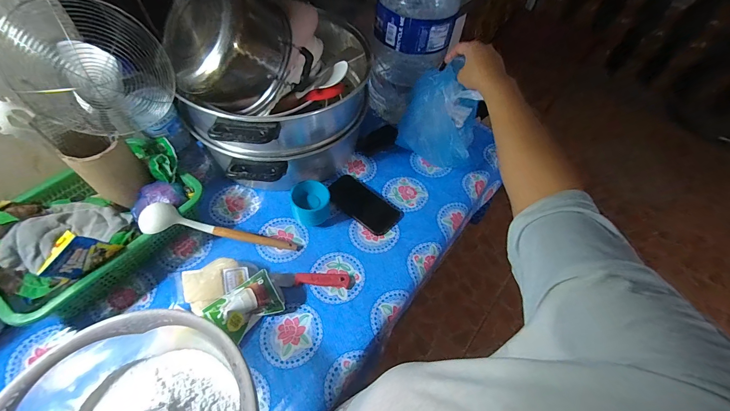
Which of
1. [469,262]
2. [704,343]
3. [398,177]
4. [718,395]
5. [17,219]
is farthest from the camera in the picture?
[469,262]

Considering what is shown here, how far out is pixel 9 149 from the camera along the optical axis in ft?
1.605

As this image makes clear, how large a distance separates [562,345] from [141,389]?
50.4 cm

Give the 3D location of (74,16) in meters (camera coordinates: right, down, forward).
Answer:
(-0.436, -0.284, 0.470)

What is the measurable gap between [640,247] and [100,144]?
242.2 centimetres

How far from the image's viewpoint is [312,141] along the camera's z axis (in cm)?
66.6

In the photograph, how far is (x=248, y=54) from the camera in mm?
484

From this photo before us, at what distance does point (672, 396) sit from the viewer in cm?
17.5

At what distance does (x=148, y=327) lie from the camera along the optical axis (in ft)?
1.358

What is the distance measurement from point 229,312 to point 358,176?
38.3cm

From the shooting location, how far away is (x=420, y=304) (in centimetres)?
140.5

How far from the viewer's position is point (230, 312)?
48.6 cm

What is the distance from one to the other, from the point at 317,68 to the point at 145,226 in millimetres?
417

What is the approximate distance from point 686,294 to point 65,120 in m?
2.349

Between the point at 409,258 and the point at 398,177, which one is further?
the point at 398,177

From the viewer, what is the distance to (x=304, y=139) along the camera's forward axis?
651 millimetres

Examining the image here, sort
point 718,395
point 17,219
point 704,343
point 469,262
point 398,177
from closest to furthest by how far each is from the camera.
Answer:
point 718,395 → point 704,343 → point 17,219 → point 398,177 → point 469,262

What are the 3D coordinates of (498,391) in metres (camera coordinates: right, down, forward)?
(0.101, 0.140, 0.237)

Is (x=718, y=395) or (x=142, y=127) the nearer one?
(x=718, y=395)

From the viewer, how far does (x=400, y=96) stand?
0.751 m

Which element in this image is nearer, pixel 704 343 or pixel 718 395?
pixel 718 395

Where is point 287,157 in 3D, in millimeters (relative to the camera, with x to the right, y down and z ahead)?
(-147, -92, 593)

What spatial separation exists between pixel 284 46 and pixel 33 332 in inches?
23.62
